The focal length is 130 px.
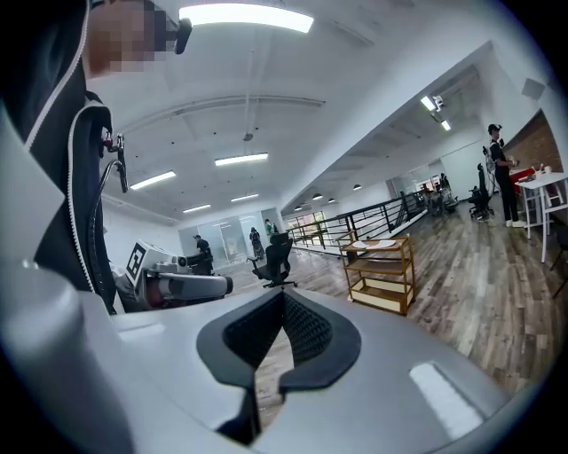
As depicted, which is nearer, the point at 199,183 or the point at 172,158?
the point at 172,158

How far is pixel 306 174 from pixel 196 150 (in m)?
3.126

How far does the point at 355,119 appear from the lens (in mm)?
1784

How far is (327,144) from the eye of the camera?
2660mm

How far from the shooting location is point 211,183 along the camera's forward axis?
16.372ft

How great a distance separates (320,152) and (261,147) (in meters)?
1.812

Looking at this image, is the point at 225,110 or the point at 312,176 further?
the point at 312,176

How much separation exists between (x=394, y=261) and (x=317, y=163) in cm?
281.8

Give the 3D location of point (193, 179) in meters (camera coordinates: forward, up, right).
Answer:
(4.139, 1.465, -3.290)

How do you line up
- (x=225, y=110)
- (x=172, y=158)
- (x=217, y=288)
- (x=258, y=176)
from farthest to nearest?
1. (x=258, y=176)
2. (x=172, y=158)
3. (x=225, y=110)
4. (x=217, y=288)

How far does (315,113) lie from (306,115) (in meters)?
0.222

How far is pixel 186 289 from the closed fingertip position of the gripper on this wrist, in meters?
0.127

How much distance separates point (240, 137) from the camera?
3.028 meters

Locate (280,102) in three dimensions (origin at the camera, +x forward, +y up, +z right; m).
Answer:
(2.062, 2.253, -0.094)

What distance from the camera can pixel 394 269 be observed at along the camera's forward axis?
0.930 m

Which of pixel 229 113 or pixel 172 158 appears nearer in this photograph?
pixel 229 113

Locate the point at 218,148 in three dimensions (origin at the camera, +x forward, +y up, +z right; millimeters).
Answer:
(3135, 1936, -1778)

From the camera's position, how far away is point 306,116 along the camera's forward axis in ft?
9.044

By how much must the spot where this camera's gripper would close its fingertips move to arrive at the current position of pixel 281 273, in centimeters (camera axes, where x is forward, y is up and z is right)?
(186.6, -76.5, -4.2)

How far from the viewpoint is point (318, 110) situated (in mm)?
2524

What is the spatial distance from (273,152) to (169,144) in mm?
2946

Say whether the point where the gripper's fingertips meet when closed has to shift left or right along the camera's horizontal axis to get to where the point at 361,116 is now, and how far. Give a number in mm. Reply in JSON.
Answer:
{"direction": "right", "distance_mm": 1238}

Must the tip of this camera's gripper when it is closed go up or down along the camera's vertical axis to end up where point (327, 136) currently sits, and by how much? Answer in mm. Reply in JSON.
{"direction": "up", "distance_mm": 1869}

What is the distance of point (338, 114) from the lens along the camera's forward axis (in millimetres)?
2076

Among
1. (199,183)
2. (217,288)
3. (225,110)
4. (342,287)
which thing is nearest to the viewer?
(217,288)

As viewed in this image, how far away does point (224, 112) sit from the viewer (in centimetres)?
210.6

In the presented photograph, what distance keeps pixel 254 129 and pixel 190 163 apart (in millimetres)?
2130
